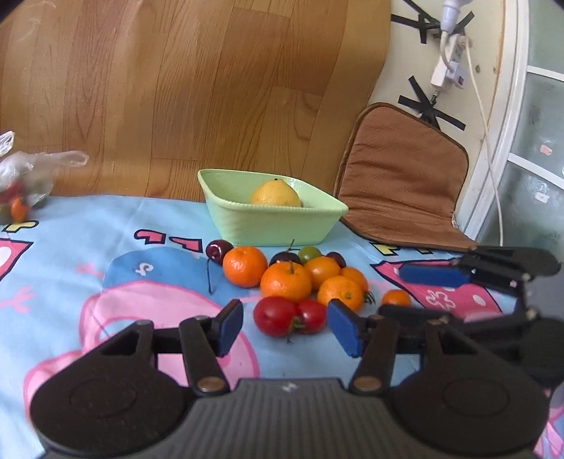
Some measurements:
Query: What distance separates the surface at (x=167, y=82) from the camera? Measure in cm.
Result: 32.7
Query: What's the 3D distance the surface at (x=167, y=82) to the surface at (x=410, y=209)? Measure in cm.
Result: 53.1
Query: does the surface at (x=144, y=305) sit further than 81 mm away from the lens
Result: yes
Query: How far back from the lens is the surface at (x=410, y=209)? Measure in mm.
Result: 534
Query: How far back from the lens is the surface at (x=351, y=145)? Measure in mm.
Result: 455
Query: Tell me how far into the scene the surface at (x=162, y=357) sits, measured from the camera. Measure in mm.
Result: 138
